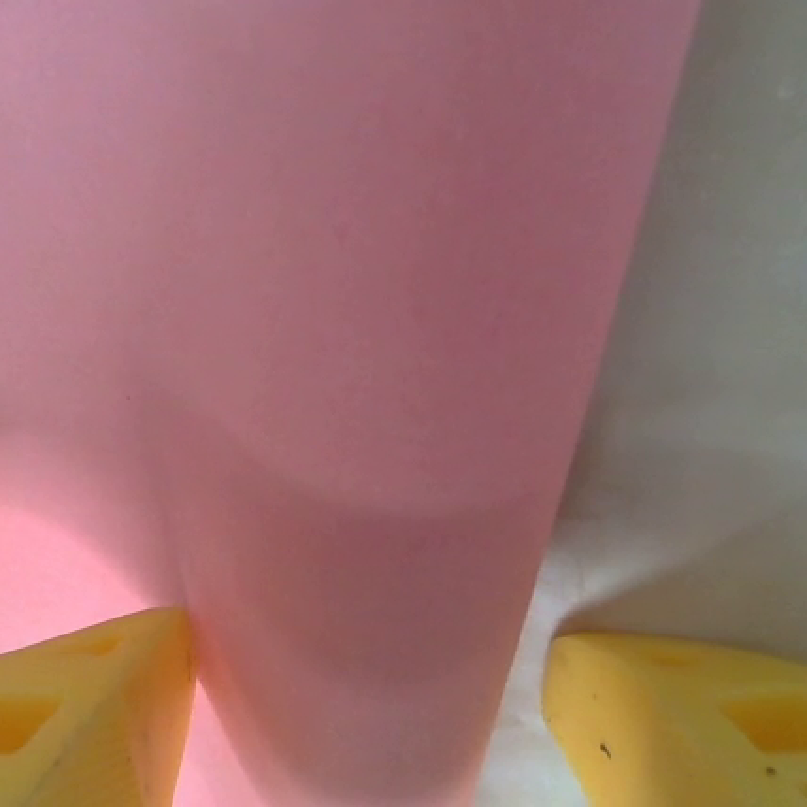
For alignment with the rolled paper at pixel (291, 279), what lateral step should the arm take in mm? Left: 9 mm.
